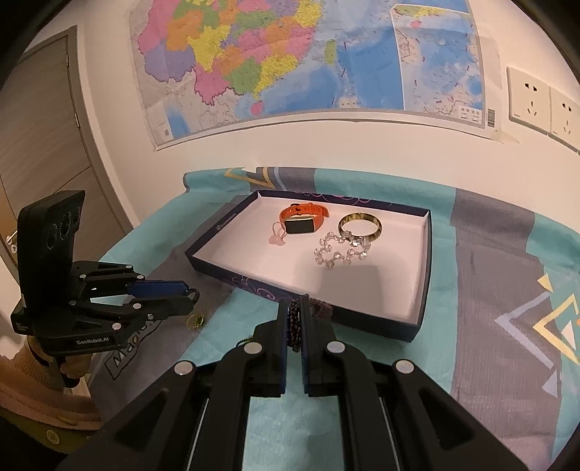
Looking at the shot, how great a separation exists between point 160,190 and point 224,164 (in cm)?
46.6

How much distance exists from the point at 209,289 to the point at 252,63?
0.409 meters

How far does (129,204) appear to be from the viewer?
1137 mm

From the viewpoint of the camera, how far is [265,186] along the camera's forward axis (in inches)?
18.55

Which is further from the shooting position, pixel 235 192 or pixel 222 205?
pixel 235 192

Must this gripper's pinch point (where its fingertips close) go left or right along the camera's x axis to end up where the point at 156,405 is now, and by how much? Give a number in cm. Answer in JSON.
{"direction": "left", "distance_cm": 4.4}

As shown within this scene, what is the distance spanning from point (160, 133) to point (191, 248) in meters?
0.555

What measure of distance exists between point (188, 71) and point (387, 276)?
607 millimetres

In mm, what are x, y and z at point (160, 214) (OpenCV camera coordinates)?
(-333, -91, 489)

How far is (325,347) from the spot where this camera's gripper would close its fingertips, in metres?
0.052

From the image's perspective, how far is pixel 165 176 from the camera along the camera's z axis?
70.5cm

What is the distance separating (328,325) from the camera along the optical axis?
96 mm

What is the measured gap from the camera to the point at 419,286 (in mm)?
206

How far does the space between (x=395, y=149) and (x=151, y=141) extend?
0.784m

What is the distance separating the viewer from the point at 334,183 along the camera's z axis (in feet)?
1.243

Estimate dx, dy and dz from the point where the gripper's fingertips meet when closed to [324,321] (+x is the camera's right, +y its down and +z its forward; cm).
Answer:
(1.5, -0.3, -3.1)

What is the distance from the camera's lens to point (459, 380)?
0.409 ft

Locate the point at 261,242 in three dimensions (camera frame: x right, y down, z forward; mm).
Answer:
(-42, -11, 318)

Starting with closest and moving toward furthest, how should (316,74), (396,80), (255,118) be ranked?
(396,80) < (316,74) < (255,118)

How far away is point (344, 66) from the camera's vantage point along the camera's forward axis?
0.822ft

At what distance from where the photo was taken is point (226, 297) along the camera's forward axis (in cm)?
25.3

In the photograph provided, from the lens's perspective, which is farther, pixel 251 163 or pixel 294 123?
pixel 251 163

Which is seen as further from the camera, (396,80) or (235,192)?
(235,192)

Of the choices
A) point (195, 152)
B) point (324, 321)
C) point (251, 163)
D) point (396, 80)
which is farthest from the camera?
point (195, 152)

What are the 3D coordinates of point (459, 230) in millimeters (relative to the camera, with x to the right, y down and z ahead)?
(240, -28, 250)

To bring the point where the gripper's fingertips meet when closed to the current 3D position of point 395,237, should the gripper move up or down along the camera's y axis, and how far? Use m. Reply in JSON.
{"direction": "up", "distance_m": 0.054}

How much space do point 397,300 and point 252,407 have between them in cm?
17.3
